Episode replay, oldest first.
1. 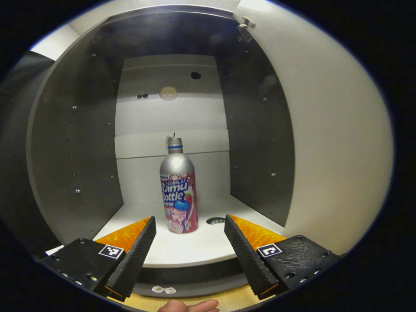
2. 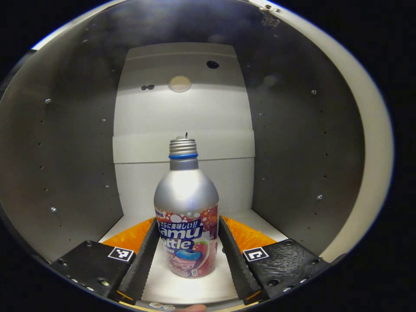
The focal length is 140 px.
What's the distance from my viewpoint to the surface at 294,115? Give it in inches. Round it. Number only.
7
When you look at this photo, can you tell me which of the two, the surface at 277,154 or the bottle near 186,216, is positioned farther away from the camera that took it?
surface at 277,154
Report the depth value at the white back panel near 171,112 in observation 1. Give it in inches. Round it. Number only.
15
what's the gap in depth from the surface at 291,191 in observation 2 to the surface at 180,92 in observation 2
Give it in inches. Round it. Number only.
4
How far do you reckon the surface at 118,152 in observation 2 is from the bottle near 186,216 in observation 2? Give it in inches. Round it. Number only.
11
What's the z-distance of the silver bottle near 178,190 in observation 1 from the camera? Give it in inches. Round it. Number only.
8
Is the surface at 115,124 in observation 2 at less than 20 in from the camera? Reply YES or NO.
YES.
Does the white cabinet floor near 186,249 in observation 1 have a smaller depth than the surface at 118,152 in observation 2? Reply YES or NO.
YES.
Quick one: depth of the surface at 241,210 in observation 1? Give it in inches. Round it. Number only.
12
